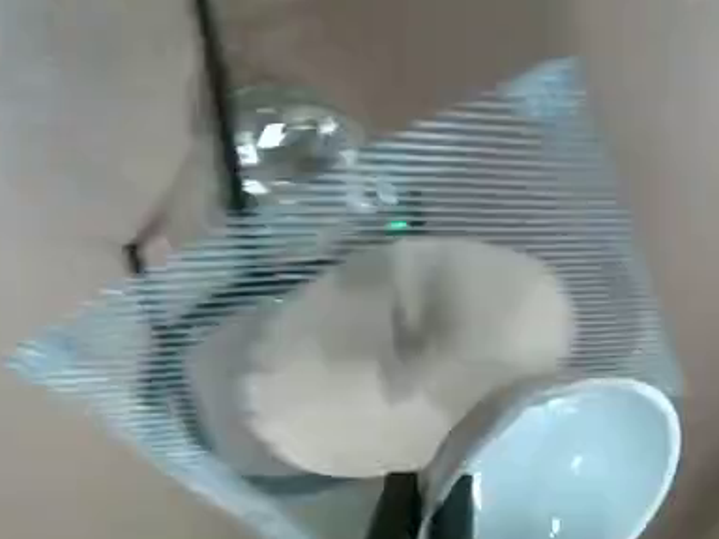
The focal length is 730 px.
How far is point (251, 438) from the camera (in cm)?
18.2
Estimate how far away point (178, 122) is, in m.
0.254
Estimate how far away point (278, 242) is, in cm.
14.8
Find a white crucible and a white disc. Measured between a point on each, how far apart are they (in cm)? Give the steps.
White crucible: at (577, 463), depth ≈ 15.8 cm
White disc: at (401, 350), depth ≈ 17.4 cm
Gap across the image ≈ 4.6 cm
Depth gap = 17.4 − 15.8 = 1.6 cm
Distance = √(gap across the image² + depth gap²) = √(4.6² + 1.6²) = 4.9 cm
